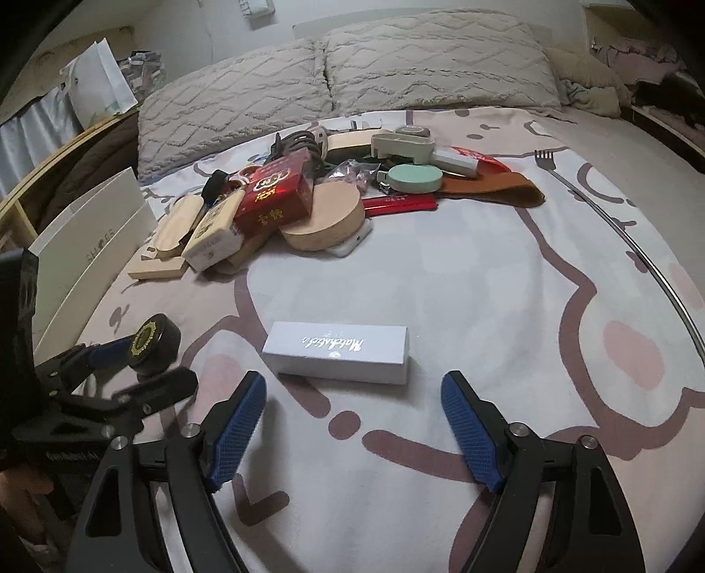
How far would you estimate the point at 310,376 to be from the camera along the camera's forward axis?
0.410ft

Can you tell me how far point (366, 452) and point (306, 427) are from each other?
0.03 m

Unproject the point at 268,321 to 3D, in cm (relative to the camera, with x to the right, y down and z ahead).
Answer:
(-5.1, 1.0, 15.5)

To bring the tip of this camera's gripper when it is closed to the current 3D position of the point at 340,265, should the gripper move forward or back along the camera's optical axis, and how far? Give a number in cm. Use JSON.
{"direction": "forward", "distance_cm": 5.0}

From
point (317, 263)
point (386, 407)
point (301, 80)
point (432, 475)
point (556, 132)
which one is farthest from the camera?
point (301, 80)

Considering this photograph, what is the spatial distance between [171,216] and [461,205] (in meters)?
0.29

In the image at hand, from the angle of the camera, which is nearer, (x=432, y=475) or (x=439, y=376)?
(x=432, y=475)

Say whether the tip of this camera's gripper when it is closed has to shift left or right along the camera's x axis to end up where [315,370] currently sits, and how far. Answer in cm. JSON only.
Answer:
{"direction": "left", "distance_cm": 1.9}

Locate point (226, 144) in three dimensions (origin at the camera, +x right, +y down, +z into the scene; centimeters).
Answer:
(-34.7, -43.3, 58.8)

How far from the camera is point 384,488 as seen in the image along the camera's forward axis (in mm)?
86

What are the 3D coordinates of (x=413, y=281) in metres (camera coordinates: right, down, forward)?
(0.035, -0.014, 0.158)

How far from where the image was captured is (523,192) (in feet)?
0.61

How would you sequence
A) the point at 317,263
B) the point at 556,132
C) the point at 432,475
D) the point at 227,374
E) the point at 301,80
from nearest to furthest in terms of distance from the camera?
1. the point at 432,475
2. the point at 227,374
3. the point at 317,263
4. the point at 556,132
5. the point at 301,80

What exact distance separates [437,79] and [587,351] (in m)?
0.71

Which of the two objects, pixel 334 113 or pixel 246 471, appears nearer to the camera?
pixel 246 471

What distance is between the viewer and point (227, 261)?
0.21 meters

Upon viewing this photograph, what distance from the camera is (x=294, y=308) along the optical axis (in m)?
0.16

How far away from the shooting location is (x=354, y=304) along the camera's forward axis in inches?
6.06

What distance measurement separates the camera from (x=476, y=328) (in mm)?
127

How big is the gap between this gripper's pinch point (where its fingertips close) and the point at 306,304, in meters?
0.06

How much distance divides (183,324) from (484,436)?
0.646ft

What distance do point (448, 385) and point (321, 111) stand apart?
27.99 inches

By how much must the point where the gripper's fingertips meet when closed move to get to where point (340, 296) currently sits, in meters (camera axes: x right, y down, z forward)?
(-0.009, -0.041, 0.031)

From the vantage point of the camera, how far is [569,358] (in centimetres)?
10.0

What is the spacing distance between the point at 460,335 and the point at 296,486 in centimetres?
10.2

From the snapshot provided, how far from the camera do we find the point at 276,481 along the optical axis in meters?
0.09

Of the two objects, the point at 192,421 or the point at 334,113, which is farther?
the point at 334,113
